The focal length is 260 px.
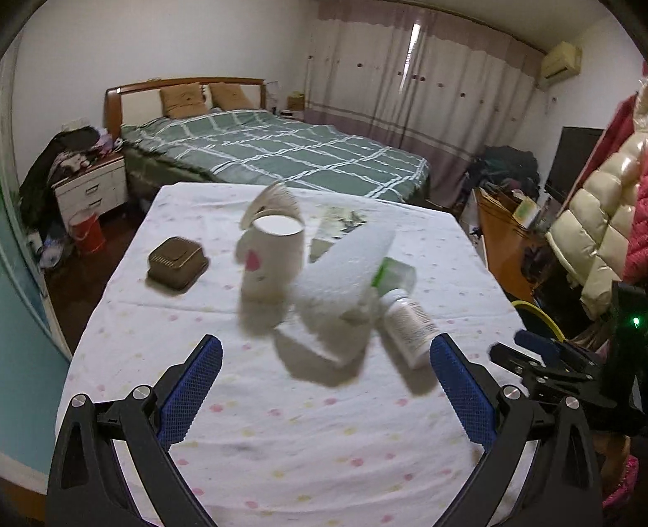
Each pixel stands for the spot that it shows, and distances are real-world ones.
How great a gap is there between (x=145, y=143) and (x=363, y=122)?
8.067ft

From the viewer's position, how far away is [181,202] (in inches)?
15.62

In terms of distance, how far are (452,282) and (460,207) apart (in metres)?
2.67

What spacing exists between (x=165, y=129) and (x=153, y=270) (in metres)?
1.81

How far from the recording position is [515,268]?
0.87 m

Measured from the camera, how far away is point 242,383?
198 millimetres

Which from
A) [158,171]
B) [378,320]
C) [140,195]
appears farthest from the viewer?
[140,195]

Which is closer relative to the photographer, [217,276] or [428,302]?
[217,276]

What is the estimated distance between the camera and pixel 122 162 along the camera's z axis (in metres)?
1.29

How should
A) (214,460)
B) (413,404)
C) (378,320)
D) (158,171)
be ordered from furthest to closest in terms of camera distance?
(158,171)
(378,320)
(413,404)
(214,460)

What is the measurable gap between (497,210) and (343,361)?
1822 millimetres

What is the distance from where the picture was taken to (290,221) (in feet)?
0.86

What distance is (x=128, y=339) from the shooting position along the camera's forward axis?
0.20m

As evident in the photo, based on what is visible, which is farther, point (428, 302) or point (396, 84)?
point (396, 84)

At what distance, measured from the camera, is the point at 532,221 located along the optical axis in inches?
51.50

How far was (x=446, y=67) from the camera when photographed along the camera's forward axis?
203.0 centimetres

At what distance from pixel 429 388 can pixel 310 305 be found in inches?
5.93

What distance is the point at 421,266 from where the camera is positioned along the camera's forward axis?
0.40 meters

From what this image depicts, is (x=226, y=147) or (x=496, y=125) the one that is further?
(x=496, y=125)

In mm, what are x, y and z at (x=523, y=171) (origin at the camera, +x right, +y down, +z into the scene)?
(1796, -831, 1682)

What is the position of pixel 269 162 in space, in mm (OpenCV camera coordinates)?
(-275, -513, 1214)

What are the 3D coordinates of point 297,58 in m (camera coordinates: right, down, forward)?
(-0.354, -2.793, 2.662)

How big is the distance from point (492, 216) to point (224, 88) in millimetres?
2573
